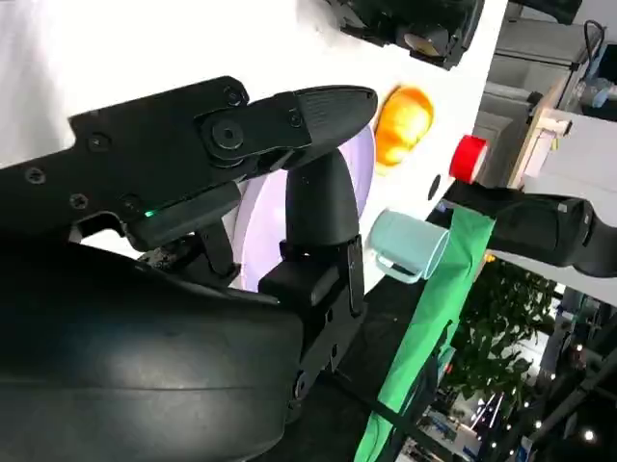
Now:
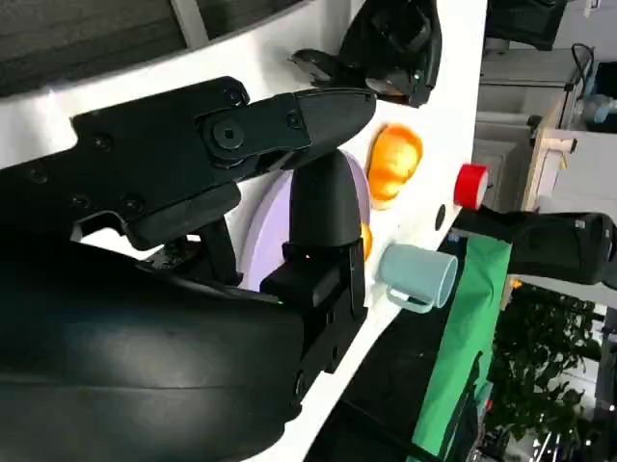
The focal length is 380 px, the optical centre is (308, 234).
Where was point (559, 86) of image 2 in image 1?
[565, 64]
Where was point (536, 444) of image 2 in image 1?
[481, 402]
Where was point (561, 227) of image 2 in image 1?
[544, 208]
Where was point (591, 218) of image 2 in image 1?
[573, 203]
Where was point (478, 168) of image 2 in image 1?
[478, 141]
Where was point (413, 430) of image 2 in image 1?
[379, 389]
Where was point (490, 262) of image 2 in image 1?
[473, 236]
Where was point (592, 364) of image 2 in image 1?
[544, 337]
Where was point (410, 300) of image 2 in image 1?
[394, 267]
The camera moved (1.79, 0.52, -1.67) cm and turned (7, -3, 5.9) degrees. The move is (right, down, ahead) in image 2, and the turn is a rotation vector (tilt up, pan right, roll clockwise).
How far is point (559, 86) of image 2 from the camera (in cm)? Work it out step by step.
Same point in image 1: (565, 64)
Lens distortion: small
With the camera's turn undone = (565, 64) rotated by (-7, 3, -5.9) degrees = (565, 87)
Disparity in x = 565 - 559 = 6 px, too small to triangulate
Estimated depth ≈ 224.5 cm
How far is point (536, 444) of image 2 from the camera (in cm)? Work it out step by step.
Same point in image 1: (481, 402)
Lens distortion: small
With the camera's turn undone = (481, 402) rotated by (-7, 3, -5.9) degrees = (538, 445)
Disparity in x = 538 - 536 = 2 px, too small to triangulate
Estimated depth ≈ 379.4 cm
